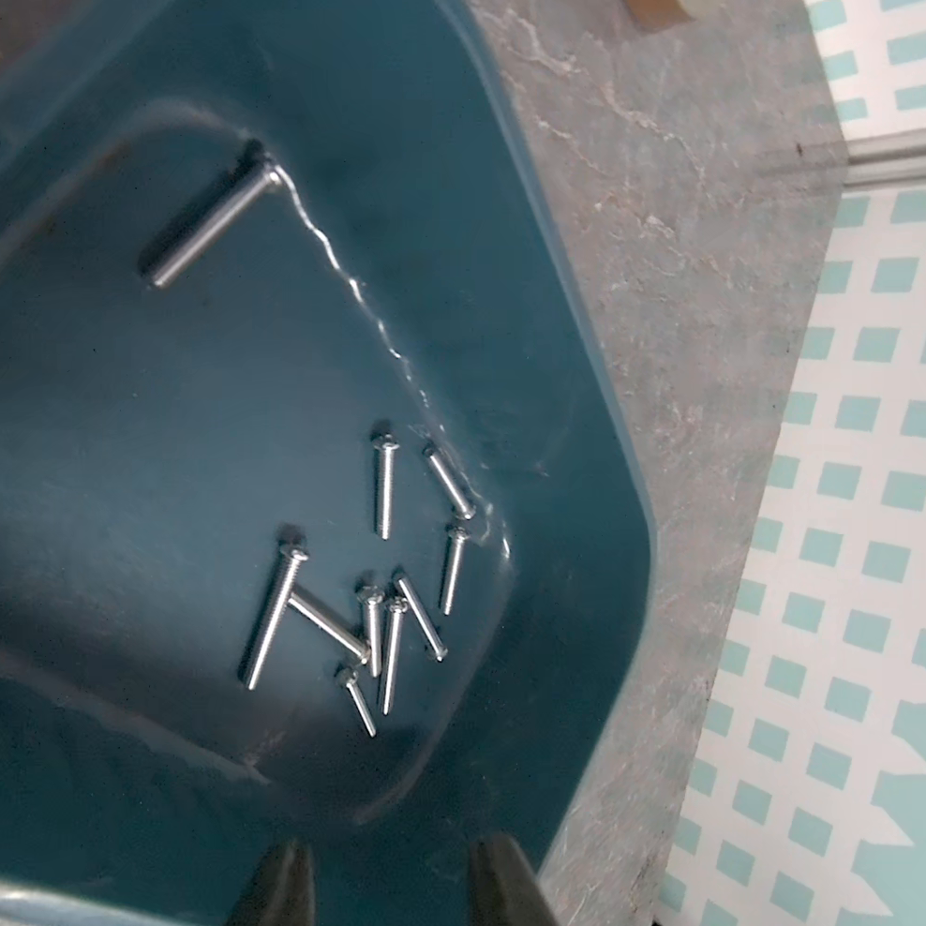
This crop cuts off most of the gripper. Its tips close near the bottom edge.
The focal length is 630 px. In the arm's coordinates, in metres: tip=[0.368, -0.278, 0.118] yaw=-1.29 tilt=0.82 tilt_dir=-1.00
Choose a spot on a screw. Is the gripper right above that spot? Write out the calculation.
Screw: at (293, 555)
Spot straight below the gripper: (112, 665)
Error right in the picture ≈ 0.055 m
Error up in the picture ≈ 0.015 m
Picture right, in the arm's axes = (cos(yaw), sin(yaw)) = (cos(-1.29), sin(-1.29)) = (0.277, -0.961)
Picture up, in the arm's axes = (-sin(yaw), cos(yaw)) = (0.961, 0.277)
Move = error right × picture right + error up × picture up = 0.055 × (0.277, -0.961) + 0.015 × (0.961, 0.277) = (0.030, -0.049) m
Goal = tip + move = (0.368, -0.278) + (0.030, -0.049) = (0.398, -0.327) m
Length of the move = √(0.030² + (-0.049)²) = 0.057 m
Lined up (within 0.02 m)? 0.057 ≥ 0.02, so no
